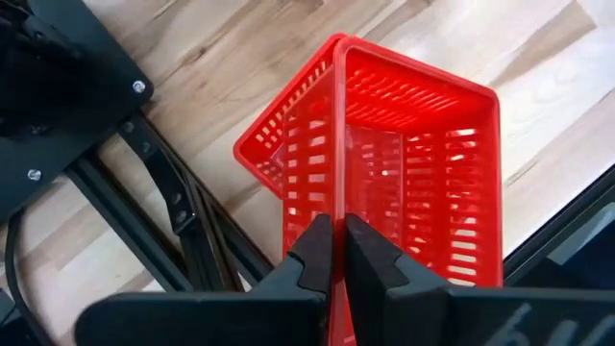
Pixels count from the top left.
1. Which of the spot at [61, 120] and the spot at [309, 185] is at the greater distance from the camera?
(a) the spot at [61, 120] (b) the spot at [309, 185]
(a)
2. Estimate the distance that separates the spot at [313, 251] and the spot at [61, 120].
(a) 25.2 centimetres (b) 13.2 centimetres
(a)
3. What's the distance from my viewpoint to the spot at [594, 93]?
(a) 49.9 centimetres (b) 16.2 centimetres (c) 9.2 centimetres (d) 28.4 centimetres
(d)
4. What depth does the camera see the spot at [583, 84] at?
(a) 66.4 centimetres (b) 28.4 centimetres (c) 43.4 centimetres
(b)
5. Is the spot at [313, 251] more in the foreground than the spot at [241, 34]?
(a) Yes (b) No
(a)
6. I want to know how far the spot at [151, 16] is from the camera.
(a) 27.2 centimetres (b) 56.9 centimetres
(a)
